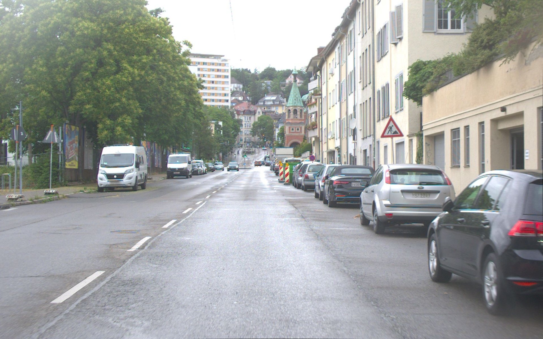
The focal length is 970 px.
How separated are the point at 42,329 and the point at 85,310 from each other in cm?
115

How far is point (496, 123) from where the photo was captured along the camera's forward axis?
1183 inches

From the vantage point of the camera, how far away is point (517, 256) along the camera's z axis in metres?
9.15

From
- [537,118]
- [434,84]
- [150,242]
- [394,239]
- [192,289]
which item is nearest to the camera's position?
[192,289]

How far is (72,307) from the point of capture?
391 inches

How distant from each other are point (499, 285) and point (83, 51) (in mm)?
47244

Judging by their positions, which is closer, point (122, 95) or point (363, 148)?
point (122, 95)

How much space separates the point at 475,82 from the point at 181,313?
25.0m

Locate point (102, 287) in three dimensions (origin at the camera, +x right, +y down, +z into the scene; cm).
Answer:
(-198, 143, 1151)

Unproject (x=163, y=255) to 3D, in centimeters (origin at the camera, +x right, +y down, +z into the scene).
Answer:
(-168, 140, 1529)

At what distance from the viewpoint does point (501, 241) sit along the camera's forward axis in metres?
9.51

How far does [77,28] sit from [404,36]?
19.3m

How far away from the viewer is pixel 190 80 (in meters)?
61.7

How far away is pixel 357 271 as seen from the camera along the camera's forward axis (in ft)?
44.0

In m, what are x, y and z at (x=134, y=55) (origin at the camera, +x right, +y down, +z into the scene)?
(-7.96, -6.48, 57.11)

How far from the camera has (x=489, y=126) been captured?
3125 centimetres

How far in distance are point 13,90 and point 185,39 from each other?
10.5 m

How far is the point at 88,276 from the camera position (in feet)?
40.8

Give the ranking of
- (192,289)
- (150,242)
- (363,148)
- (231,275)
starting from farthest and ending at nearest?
(363,148)
(150,242)
(231,275)
(192,289)

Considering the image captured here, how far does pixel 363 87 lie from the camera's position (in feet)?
236

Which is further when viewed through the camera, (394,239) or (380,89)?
(380,89)

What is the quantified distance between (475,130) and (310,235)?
15.5 metres

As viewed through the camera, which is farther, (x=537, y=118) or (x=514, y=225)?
(x=537, y=118)
